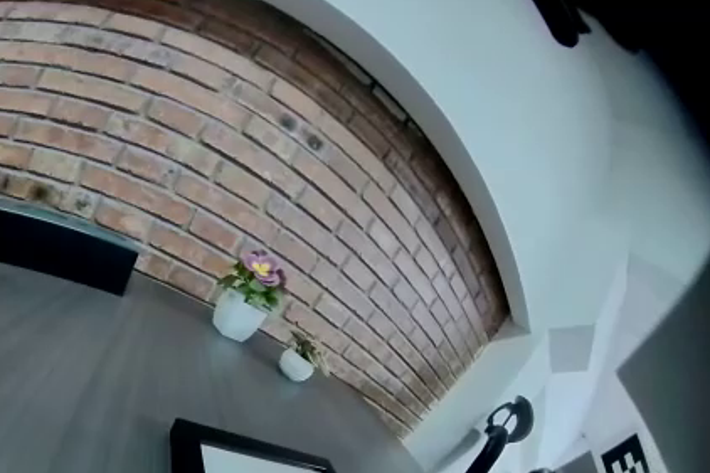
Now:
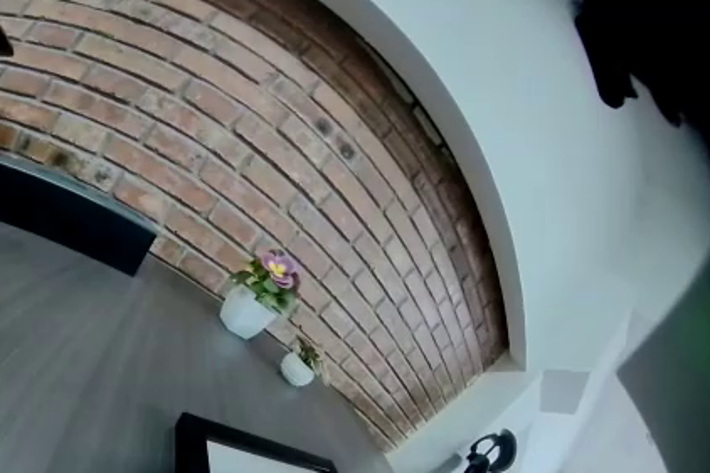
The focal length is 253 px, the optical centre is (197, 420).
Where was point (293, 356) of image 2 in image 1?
[291, 352]
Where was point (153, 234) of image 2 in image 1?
[136, 253]
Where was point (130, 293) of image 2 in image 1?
[119, 312]
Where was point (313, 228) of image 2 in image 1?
[294, 223]
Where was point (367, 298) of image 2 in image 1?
[359, 285]
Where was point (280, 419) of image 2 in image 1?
[282, 417]
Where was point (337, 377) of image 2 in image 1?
[341, 368]
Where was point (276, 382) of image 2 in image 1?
[276, 381]
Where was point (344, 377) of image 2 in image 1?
[348, 367]
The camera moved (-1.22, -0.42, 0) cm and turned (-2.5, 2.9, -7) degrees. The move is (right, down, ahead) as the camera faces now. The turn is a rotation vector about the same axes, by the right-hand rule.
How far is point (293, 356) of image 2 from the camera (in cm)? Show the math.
Match in image 1: (291, 352)
Lens distortion: small
Without the rotation = (291, 352) rotated by (2.5, -2.9, 7) degrees = (286, 353)
Shift in x = 286 - 293 = -7 px, too small to triangulate
Estimated depth ≈ 40.7 cm
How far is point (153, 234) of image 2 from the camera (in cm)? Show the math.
Match in image 1: (136, 253)
Lens distortion: too large to triangulate
Estimated depth ≈ 27.6 cm
